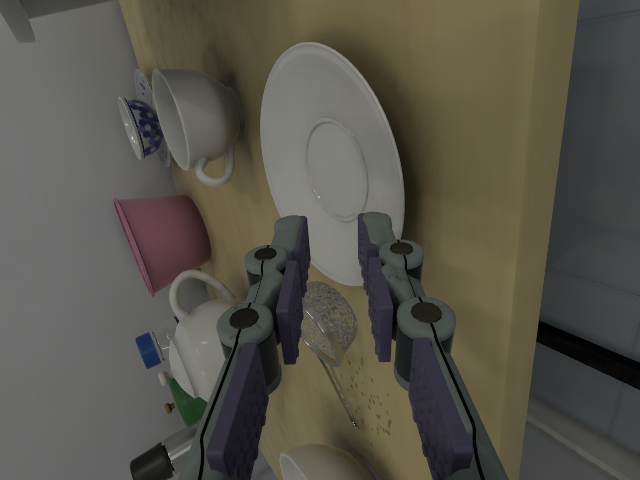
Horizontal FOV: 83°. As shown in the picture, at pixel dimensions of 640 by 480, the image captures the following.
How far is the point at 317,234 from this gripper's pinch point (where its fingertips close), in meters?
0.128

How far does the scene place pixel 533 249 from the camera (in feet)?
0.523

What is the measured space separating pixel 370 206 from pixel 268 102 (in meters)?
0.107

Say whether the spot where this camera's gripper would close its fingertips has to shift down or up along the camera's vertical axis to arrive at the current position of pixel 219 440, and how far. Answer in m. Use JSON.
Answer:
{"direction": "down", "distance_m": 0.030}

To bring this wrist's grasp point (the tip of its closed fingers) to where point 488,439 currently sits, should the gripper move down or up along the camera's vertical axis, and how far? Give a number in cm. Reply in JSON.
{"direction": "down", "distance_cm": 3.2}

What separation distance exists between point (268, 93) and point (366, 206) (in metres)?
0.105

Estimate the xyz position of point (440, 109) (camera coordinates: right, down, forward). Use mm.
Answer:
(54, -58, 160)

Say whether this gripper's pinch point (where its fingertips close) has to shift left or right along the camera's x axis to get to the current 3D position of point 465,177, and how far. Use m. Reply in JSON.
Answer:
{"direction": "right", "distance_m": 0.060}

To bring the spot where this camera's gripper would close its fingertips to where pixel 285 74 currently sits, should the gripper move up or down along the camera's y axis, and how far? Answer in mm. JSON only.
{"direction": "up", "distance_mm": 110}

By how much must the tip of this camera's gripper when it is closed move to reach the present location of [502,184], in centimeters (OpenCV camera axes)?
(6.9, -3.1, 0.8)

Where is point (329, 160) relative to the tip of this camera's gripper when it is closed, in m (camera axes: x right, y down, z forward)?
(0.001, -0.060, 0.094)

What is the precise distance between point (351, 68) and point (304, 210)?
0.123m

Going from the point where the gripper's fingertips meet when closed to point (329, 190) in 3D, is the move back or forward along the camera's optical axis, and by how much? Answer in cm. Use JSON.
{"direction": "forward", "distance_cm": 10.6}

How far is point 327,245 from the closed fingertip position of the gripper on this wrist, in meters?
0.119

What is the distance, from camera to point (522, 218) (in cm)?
14.8

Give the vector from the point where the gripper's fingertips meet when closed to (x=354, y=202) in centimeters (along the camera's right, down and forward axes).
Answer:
(1.6, -3.1, 8.7)

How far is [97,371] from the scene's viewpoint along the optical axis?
2.466 feet

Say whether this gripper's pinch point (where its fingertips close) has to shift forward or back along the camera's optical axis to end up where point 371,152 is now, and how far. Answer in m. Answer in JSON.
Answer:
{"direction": "forward", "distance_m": 0.051}

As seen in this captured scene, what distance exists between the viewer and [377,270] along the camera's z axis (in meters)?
0.113

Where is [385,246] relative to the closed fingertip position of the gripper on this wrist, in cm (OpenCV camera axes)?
(1.7, -0.6, -1.6)
